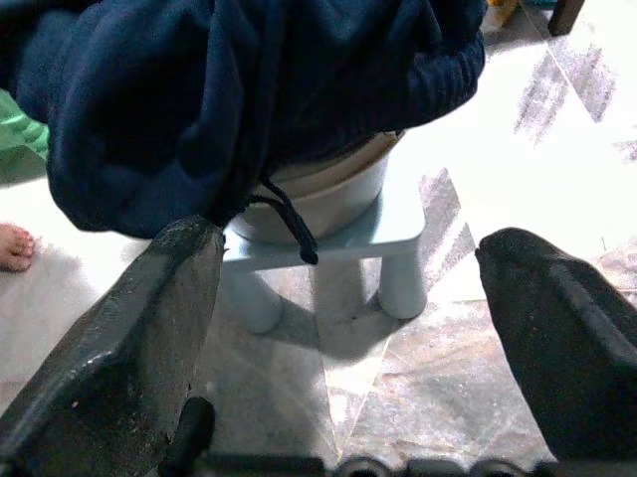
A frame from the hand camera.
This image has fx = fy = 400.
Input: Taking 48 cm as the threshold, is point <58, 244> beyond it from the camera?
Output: Yes.
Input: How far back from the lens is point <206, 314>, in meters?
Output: Approximately 0.092 m.
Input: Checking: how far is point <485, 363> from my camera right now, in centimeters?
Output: Approximately 64.7 cm.
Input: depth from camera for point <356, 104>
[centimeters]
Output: Approximately 22.7 cm.
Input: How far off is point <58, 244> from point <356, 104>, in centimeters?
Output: Approximately 90.6 cm.
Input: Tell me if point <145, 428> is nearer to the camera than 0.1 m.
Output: Yes.
